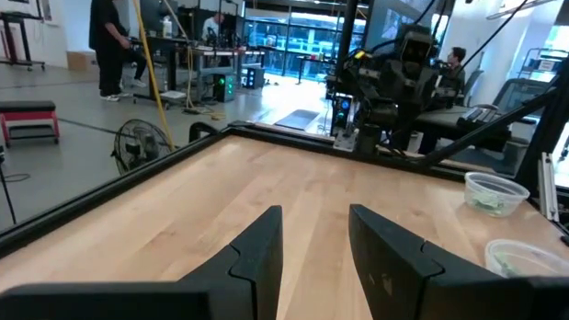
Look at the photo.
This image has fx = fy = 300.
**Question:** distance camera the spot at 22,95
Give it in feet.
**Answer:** It's 13.2 ft away.

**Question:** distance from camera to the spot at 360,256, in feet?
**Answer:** I'd estimate 0.3 ft.

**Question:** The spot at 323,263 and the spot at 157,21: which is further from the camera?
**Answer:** Probably the spot at 157,21.

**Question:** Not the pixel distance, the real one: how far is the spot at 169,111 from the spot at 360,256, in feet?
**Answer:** 14.8 ft

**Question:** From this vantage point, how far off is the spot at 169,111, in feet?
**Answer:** Somewhere near 13.9 ft.

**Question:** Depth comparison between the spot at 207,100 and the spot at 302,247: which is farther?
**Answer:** The spot at 207,100 is further.

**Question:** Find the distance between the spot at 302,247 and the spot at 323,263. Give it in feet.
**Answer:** Approximately 0.1 ft.

